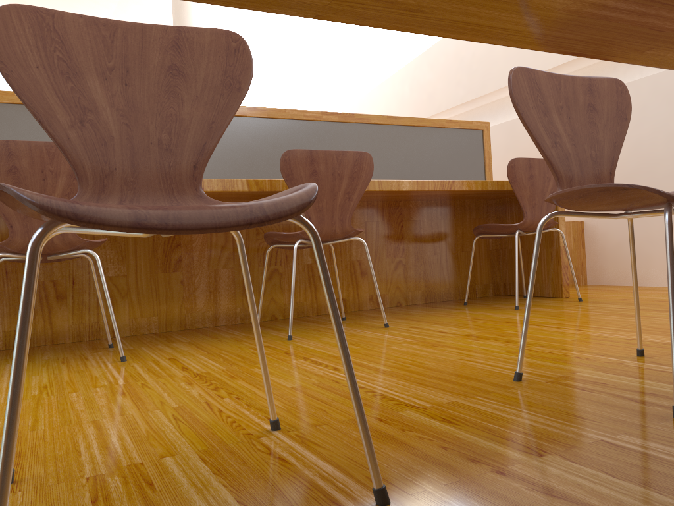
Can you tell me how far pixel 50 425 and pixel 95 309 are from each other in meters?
1.37

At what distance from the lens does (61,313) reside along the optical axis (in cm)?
236

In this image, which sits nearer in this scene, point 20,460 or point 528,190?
point 20,460

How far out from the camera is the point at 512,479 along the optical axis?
2.44ft

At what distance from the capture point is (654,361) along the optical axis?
1.39 m

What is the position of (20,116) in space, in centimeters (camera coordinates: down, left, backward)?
(-55, 128, -235)

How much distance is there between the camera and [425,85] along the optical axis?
524 cm

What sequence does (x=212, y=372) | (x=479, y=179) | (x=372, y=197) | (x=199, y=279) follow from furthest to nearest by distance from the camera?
(x=479, y=179) → (x=372, y=197) → (x=199, y=279) → (x=212, y=372)

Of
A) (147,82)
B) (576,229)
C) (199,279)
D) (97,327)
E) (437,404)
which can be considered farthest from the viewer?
(576,229)

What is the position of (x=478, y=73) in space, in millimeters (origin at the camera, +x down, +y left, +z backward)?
(-1417, -1116, -4613)

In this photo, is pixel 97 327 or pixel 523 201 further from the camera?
pixel 523 201

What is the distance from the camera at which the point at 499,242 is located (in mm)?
3401

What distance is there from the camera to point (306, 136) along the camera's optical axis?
2920mm

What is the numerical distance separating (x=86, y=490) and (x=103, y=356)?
1.24m

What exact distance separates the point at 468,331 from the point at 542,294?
1.27m

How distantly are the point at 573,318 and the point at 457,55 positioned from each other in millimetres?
3210

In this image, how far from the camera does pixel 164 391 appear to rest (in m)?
1.37

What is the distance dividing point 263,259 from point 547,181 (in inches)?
54.4

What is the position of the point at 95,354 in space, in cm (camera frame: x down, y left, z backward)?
(35, 84, -202)

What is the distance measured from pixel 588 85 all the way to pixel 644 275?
243cm

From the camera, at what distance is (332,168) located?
85.8 inches

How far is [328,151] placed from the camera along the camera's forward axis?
2.17 m

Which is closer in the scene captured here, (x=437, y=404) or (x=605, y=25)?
(x=605, y=25)
